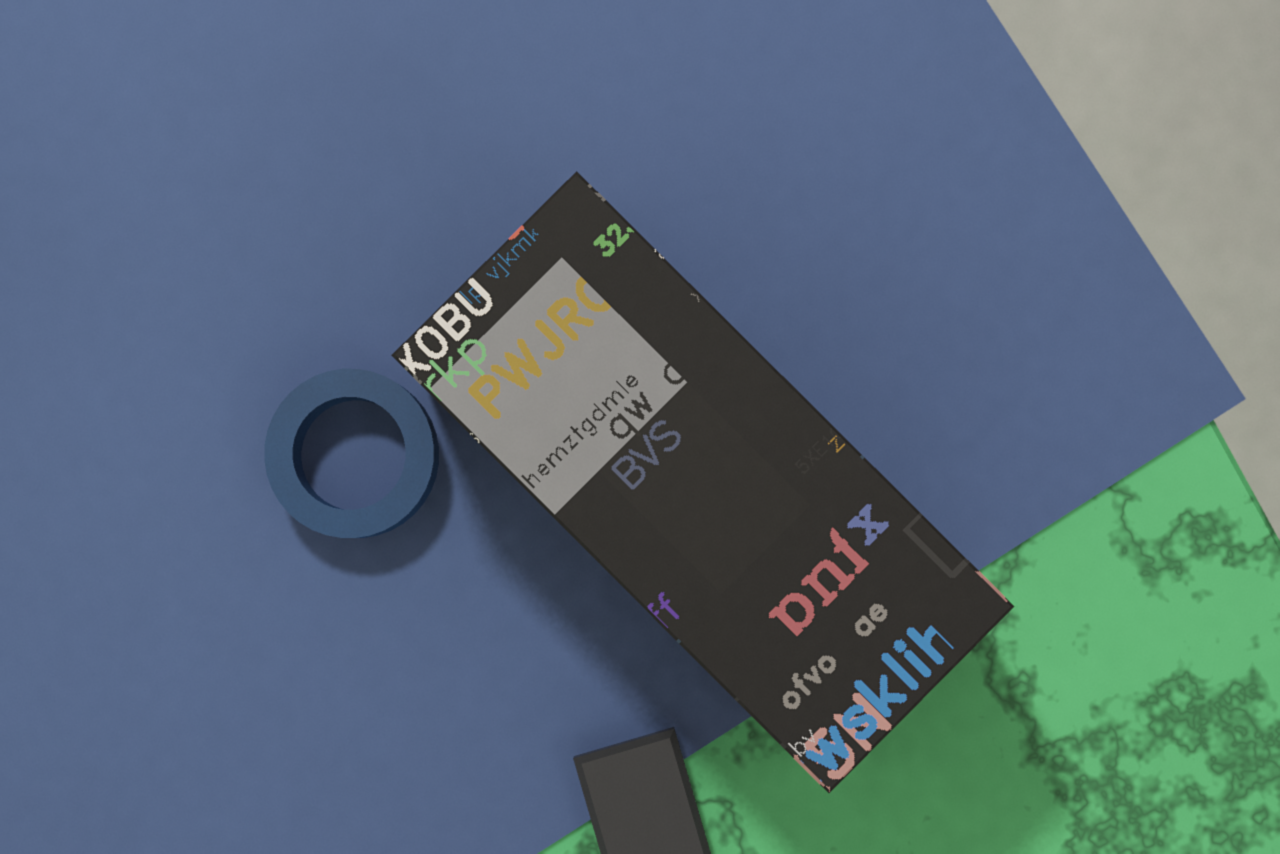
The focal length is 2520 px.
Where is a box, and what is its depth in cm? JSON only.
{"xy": [703, 481], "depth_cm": 63.7}
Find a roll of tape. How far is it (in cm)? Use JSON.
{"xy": [295, 430], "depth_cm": 71.2}
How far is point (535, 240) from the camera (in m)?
0.640
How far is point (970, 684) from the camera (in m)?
0.729
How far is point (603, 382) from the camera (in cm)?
63.9
